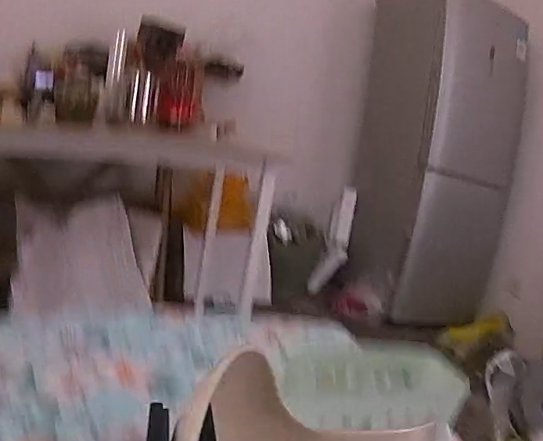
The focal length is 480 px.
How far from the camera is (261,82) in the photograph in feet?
7.441

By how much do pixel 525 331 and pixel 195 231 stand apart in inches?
63.99

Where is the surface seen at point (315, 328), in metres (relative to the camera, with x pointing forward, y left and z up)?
(0.667, -0.065, -0.150)

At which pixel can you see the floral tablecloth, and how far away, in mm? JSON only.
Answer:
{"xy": [30, 403], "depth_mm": 372}

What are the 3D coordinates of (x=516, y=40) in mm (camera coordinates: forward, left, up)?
(2008, -1214, 903)

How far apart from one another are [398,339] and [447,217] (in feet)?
1.941

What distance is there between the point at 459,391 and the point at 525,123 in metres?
2.275

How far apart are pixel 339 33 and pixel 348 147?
23.68 inches

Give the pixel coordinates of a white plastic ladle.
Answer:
(253, 403)

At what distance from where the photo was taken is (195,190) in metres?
2.098

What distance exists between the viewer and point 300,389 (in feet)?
0.942

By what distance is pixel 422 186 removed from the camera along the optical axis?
2016 mm

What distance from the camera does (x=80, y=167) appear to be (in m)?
1.931

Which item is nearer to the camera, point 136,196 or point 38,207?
point 38,207

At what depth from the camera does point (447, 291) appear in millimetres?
2216

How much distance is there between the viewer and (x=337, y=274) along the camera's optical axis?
96.79 inches

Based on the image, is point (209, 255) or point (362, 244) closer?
point (209, 255)

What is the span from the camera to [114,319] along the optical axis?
1.806 ft

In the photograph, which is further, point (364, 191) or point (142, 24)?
point (364, 191)
